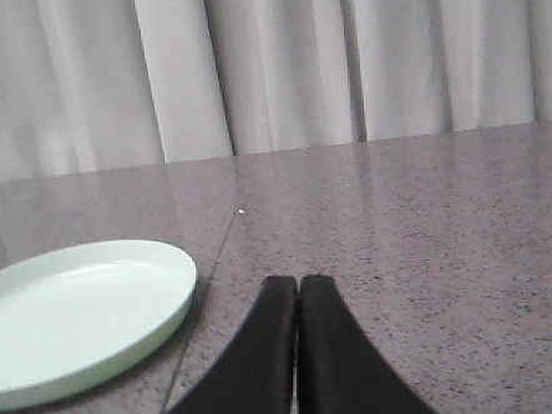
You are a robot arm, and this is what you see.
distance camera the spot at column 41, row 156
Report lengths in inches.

32.6 inches

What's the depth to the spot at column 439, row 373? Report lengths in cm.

33.2 centimetres

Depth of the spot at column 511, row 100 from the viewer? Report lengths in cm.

75.3 centimetres

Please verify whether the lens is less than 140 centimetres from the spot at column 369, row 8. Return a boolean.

true

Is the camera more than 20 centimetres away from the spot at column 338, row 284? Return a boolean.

true

